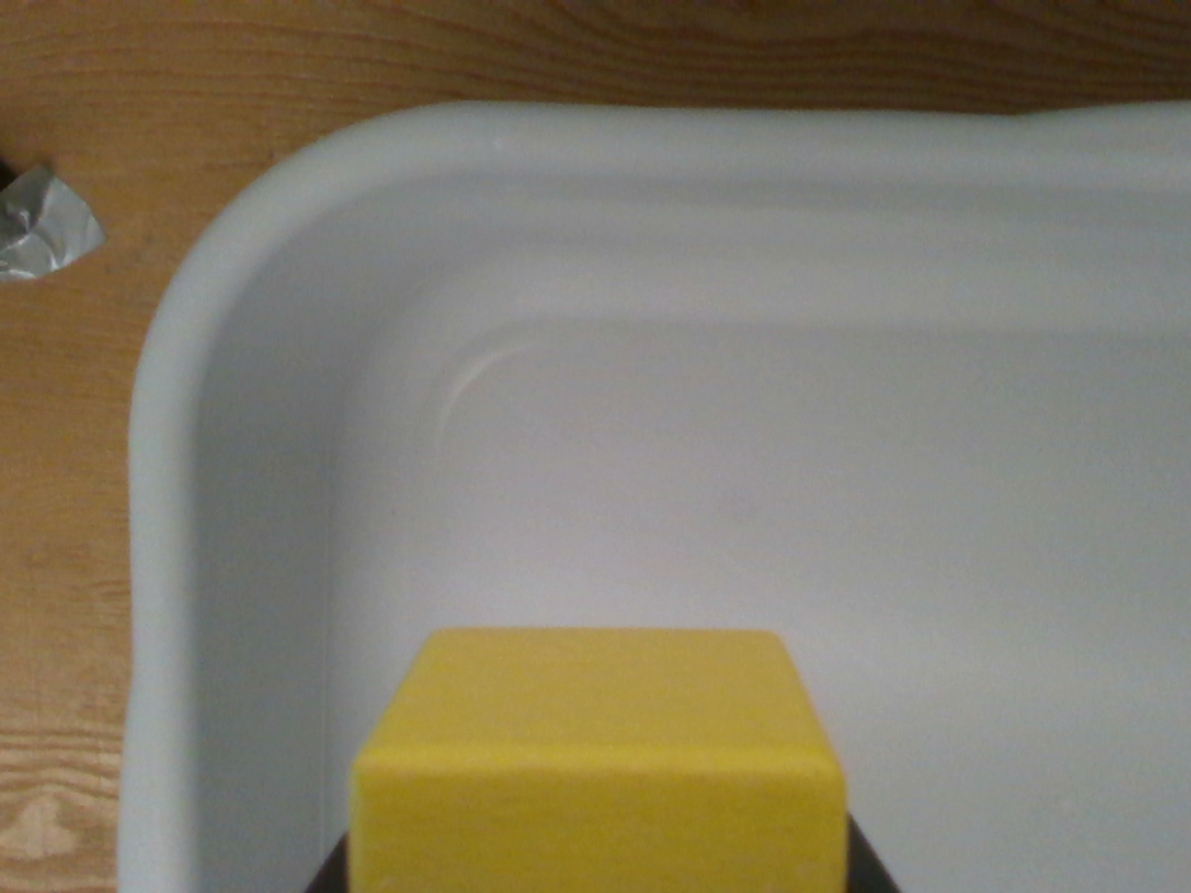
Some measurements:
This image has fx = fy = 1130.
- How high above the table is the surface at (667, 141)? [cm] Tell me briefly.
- It's 13.0 cm up.
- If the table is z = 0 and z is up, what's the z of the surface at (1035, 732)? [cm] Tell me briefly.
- It's 1.8 cm up.
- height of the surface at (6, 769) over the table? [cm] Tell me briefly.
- Its height is 0.0 cm.
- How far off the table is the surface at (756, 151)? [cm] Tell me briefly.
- It's 13.1 cm up.
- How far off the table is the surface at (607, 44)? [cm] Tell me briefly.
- Its height is 0.0 cm.
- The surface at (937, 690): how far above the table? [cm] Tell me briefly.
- It's 1.7 cm up.
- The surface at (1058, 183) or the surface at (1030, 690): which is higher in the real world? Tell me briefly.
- It's the surface at (1058, 183).
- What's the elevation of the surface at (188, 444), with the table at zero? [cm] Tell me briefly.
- It's 11.4 cm up.
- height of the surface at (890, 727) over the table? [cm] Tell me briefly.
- It's 1.8 cm up.
